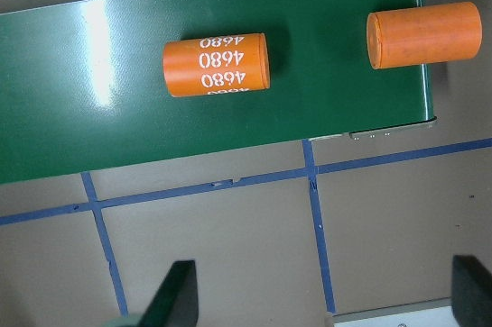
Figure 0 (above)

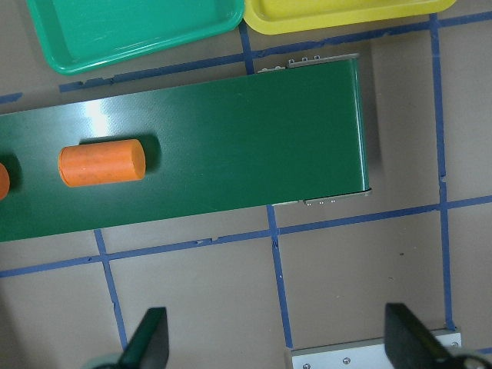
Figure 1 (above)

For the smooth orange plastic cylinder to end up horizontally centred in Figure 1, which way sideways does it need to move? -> right
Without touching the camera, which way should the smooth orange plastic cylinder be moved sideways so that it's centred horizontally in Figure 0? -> left
